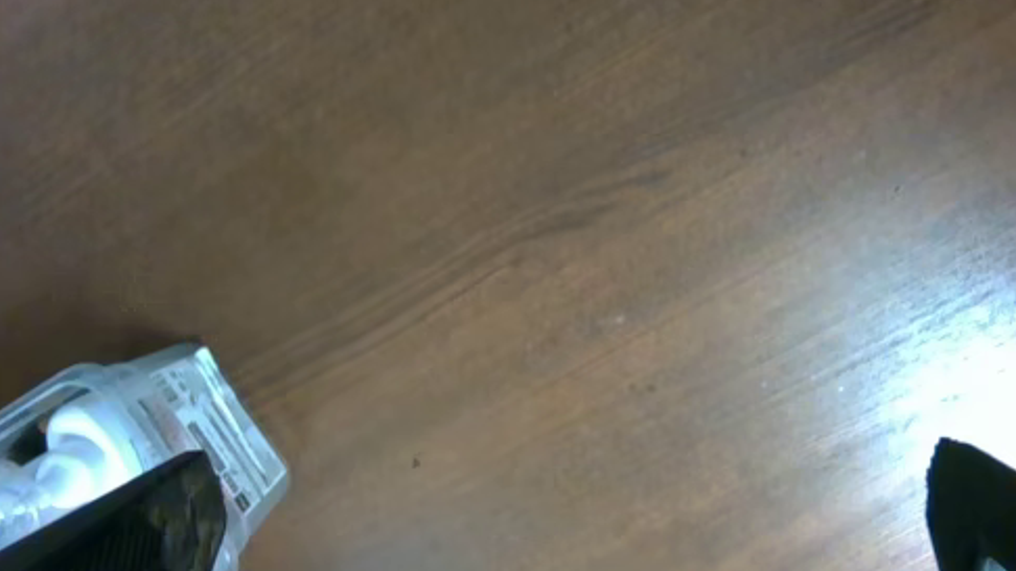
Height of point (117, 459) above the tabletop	0.10 m.
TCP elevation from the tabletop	0.30 m.
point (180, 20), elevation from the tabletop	0.00 m.
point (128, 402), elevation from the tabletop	0.09 m.
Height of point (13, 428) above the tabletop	0.09 m.
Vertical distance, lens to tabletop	0.39 m.
